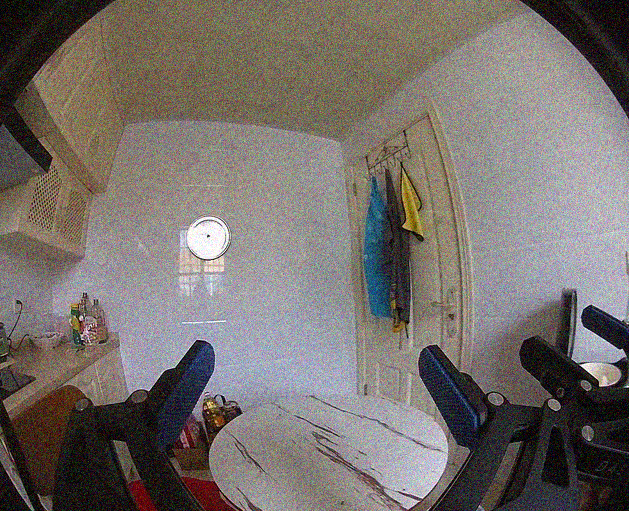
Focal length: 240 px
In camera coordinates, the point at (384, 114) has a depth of 1.60 metres.
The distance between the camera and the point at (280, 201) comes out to 1.86 metres.
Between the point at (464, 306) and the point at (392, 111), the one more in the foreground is the point at (464, 306).
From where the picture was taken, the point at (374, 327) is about 1.77 metres away.
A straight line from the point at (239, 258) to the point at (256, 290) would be 0.25 metres long.
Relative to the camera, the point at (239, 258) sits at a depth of 1.67 metres.
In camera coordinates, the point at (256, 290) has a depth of 1.70 metres.
